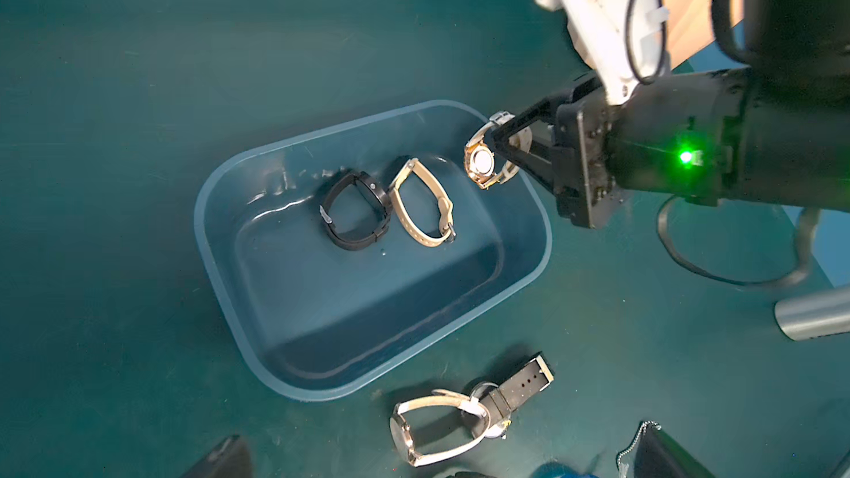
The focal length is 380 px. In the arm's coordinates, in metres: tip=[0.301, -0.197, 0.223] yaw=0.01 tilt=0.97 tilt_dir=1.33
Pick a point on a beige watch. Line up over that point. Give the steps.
Beige watch: at (424, 206)
Where the gripper would land: (343, 419)
Gap right in the image ≈ 0.053 m
Gap up in the image ≈ 0.161 m
Image right, in the arm's axes = (cos(yaw), sin(yaw)) = (cos(0.01), sin(0.01)) = (1.000, 0.010)
Image up, in the arm's axes = (-sin(yaw), cos(yaw)) = (-0.010, 1.000)
Move = gap right * image right + gap up * image up = 0.053 * (1.000, 0.010) + 0.161 * (-0.010, 1.000) = (0.051, 0.162) m
New position = tip + move = (0.301, -0.197) + (0.051, 0.162) = (0.352, -0.035) m
Distance to move = sqrt(0.051^2 + 0.162^2) = 0.170 m
Lined up to begin with (within 0.02 m)? 0.170 >= 0.02, so no
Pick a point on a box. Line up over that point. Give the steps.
Box: at (258, 300)
Where the gripper would land: (343, 419)
Gap right in the image ≈ -0.069 m
Gap up in the image ≈ 0.072 m
Image right, in the arm's axes = (cos(yaw), sin(yaw)) = (cos(0.01), sin(0.01)) = (1.000, 0.010)
Image up, in the arm's axes = (-sin(yaw), cos(yaw)) = (-0.010, 1.000)
Move = gap right * image right + gap up * image up = -0.069 * (1.000, 0.010) + 0.072 * (-0.010, 1.000) = (-0.070, 0.071) m
New position = tip + move = (0.301, -0.197) + (-0.070, 0.071) = (0.231, -0.126) m
Distance to move = sqrt((-0.070)^2 + 0.071^2) = 0.100 m
Lined up to begin with (within 0.02 m)? 0.100 >= 0.02, so no
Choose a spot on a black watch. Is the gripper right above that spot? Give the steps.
Black watch: at (356, 211)
Where the gripper would land: (343, 419)
Gap right in the image ≈ -0.008 m (measured parallel to the ground, though from here the point appears right of the landing spot)
Gap up in the image ≈ 0.146 m
Image right, in the arm's axes = (cos(yaw), sin(yaw)) = (cos(0.01), sin(0.01)) = (1.000, 0.010)
Image up, in the arm's axes = (-sin(yaw), cos(yaw)) = (-0.010, 1.000)
Move = gap right * image right + gap up * image up = -0.008 * (1.000, 0.010) + 0.146 * (-0.010, 1.000) = (-0.009, 0.146) m
New position = tip + move = (0.301, -0.197) + (-0.009, 0.146) = (0.292, -0.051) m
Distance to move = sqrt((-0.009)^2 + 0.146^2) = 0.146 m
Lined up (within 0.02 m)? 0.146 >= 0.02, so no
